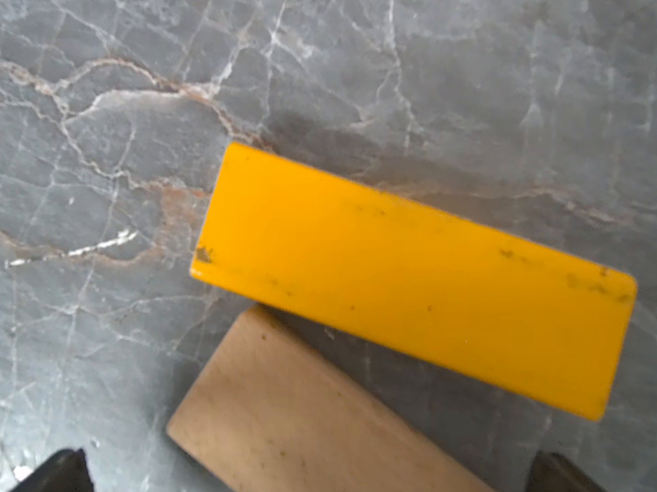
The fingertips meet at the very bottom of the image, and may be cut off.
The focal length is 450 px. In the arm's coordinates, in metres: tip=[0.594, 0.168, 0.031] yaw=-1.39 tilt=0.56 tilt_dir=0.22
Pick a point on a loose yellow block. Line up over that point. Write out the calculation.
Loose yellow block: at (411, 277)
Where the gripper would land: (318, 472)
Offset right in the picture: about 0.019 m
Offset up in the picture: about 0.038 m
Picture right, in the arm's axes = (cos(yaw), sin(yaw)) = (cos(-1.39), sin(-1.39)) = (0.180, -0.984)
Picture up, in the arm's axes = (-sin(yaw), cos(yaw)) = (0.984, 0.180)
Move = offset right * picture right + offset up * picture up = 0.019 * (0.180, -0.984) + 0.038 * (0.984, 0.180) = (0.041, -0.012) m
Target = tip + move = (0.594, 0.168) + (0.041, -0.012) = (0.635, 0.156) m
Length of the move = sqrt(0.041^2 + (-0.012)^2) = 0.043 m
Lined up before moving (within 0.02 m)? 0.043 >= 0.02, so no
